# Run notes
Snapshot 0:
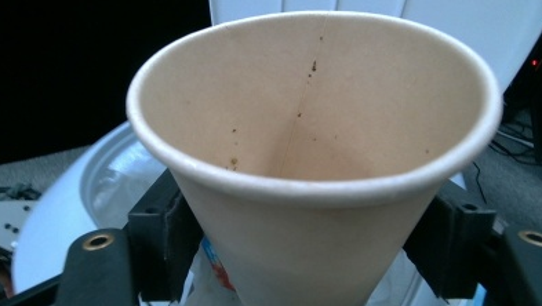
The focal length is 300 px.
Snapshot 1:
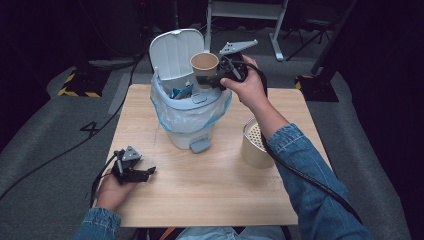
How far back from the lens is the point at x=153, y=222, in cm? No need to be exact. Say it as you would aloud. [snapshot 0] Seven centimetres
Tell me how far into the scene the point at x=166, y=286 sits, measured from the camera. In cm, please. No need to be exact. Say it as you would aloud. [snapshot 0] Seven centimetres
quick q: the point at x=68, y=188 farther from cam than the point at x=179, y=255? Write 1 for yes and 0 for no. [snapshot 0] 1
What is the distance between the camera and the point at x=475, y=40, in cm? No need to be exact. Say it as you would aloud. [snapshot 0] Twelve centimetres
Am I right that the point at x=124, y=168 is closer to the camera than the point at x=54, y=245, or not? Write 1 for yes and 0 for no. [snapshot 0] 0
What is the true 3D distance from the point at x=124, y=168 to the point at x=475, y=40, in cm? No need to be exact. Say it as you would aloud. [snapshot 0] Nineteen centimetres
